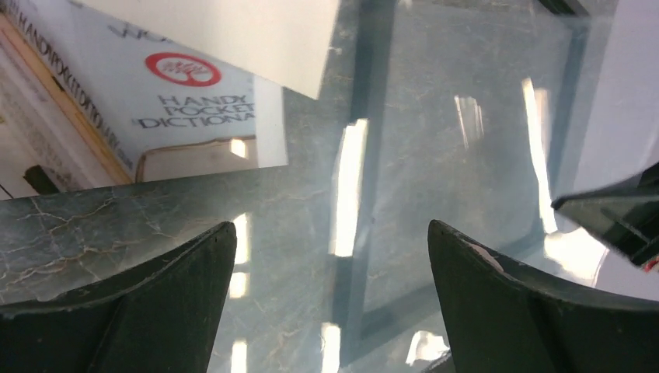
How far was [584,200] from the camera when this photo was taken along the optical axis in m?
0.299

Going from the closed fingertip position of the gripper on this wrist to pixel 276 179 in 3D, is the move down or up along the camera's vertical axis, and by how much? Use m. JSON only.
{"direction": "up", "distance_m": 0.023}

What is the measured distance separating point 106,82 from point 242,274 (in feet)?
0.357

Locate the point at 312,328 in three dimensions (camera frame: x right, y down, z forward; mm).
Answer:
(-15, 95, 227)

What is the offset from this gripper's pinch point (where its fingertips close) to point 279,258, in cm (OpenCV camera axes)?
(-3.0, 2.3, 4.6)

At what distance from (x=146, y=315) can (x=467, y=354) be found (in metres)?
0.093

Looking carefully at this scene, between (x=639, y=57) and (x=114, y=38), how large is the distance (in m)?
0.805

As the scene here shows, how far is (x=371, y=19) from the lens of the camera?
20.6cm

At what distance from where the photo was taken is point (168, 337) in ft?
0.288

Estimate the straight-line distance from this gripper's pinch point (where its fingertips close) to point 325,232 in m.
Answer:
0.068

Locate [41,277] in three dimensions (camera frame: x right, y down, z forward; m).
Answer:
(-0.108, 0.033, 0.122)

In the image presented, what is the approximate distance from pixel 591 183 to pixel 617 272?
6.93 inches

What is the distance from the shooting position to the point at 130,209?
13.8 centimetres

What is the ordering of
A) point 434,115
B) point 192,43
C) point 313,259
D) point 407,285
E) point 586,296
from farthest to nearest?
point 407,285
point 434,115
point 313,259
point 192,43
point 586,296

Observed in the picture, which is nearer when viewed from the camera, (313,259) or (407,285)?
(313,259)

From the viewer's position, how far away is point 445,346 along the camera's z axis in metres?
0.383

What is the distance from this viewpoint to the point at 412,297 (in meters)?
0.308

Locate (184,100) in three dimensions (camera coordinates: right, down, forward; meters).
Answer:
(-0.064, -0.037, 0.142)

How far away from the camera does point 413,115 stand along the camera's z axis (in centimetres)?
25.3

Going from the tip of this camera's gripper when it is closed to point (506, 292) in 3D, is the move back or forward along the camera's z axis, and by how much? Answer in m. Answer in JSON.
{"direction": "back", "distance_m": 0.068}

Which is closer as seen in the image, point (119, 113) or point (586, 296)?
point (586, 296)

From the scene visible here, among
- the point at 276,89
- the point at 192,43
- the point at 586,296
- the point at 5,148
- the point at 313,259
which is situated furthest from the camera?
the point at 313,259

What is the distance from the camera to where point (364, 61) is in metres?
0.209

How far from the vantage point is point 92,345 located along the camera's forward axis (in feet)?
0.199

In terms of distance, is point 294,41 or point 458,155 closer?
point 294,41

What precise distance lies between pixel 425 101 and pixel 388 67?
5.2 cm

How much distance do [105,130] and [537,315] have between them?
0.148 metres
